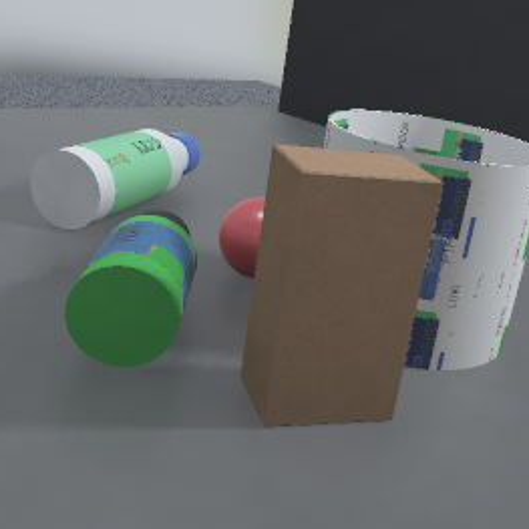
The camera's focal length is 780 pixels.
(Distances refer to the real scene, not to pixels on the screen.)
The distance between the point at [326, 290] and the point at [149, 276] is 7.2 cm.
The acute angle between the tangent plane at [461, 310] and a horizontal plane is 90°.
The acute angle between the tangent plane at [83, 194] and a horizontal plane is 90°.
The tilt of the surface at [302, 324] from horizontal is 90°.
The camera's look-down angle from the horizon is 21°.
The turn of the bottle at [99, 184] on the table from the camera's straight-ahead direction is 19°.
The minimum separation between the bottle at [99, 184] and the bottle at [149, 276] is 5.3 cm.
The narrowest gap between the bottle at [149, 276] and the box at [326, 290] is 2.7 cm.
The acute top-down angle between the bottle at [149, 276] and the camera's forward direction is 1°.
